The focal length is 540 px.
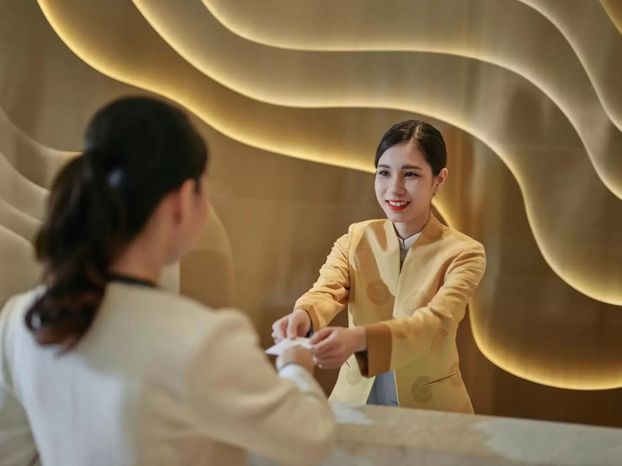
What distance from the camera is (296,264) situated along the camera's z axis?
6.90ft

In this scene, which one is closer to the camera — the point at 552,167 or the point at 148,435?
the point at 148,435

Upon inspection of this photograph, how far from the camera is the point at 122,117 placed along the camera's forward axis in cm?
64

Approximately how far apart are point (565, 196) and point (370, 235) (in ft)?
2.76

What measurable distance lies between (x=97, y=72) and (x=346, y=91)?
98 cm

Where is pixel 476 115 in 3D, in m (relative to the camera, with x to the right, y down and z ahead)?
(0.62, -0.44, 2.03)

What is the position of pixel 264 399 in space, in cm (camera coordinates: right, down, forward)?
(-5, 19, 62)

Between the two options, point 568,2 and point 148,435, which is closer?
point 148,435

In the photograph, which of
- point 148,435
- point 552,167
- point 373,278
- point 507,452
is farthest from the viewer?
point 552,167

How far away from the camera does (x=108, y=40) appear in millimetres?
2116

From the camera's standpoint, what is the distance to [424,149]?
157cm

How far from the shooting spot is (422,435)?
0.99 m

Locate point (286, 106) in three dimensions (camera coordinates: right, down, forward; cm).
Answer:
(-10, -50, 212)

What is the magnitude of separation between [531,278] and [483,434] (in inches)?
45.1

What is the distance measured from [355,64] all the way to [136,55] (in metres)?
0.86

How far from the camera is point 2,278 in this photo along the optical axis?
2.14 metres

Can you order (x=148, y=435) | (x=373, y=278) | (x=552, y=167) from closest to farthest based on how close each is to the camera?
(x=148, y=435)
(x=373, y=278)
(x=552, y=167)

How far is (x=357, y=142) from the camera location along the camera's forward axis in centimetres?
208

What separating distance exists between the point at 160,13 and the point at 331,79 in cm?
73

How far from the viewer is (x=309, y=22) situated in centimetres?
209

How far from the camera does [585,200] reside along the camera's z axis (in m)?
2.00

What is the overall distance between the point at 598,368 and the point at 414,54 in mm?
1358
